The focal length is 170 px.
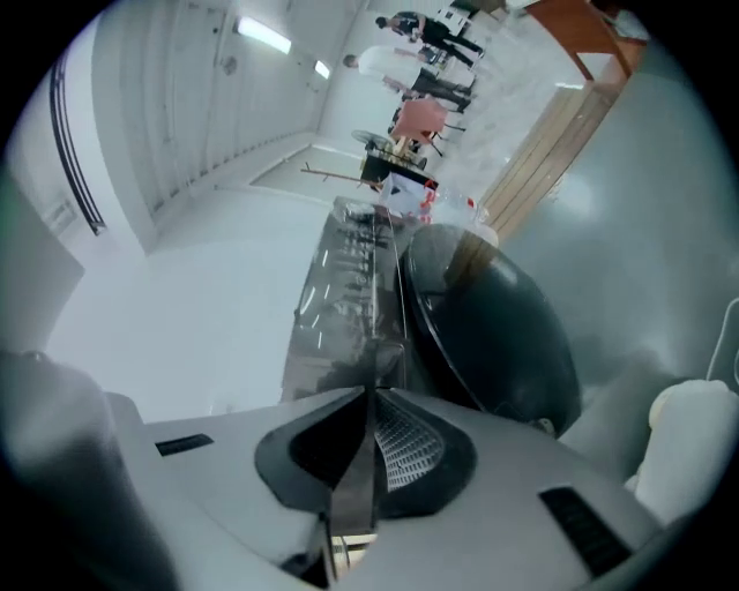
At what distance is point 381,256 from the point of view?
298mm

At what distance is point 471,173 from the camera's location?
1423mm

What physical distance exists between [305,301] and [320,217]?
167.7 centimetres

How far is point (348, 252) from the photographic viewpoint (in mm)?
279

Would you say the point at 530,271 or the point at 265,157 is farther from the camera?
the point at 265,157

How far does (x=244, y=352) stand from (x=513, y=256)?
57.80 inches

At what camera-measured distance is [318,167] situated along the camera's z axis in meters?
2.700

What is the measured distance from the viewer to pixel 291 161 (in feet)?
8.569

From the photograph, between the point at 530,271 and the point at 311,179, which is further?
the point at 311,179

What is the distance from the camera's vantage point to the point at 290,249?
4.142 ft

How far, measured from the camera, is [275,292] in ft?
3.378

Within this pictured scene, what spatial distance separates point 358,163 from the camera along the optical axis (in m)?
3.539

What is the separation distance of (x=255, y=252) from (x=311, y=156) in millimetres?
3289

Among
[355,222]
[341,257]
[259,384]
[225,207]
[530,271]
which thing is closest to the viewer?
[341,257]

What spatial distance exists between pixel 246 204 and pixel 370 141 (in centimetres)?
241.6

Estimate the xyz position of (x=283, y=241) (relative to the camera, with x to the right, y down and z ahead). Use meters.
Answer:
(-0.699, -0.457, 1.285)

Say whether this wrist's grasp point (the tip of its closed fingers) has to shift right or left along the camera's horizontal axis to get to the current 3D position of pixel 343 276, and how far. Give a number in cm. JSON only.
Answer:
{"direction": "left", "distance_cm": 3.2}

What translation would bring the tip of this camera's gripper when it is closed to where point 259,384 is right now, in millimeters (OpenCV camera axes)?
(-543, 376, 622)

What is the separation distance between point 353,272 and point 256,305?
3.119 ft

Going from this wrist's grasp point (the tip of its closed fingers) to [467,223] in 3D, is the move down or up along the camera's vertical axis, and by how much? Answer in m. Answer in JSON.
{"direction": "up", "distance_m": 0.471}

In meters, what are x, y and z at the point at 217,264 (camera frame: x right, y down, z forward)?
(-1.058, -0.234, 0.972)

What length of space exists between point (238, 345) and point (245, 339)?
4.9 centimetres

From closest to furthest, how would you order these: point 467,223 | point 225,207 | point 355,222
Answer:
point 355,222, point 467,223, point 225,207

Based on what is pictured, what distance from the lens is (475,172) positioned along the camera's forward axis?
137.0 centimetres

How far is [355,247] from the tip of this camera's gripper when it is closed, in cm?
23.3

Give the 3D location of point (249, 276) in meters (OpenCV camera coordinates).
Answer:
(-0.799, -0.147, 1.022)

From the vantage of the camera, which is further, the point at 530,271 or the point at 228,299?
the point at 228,299
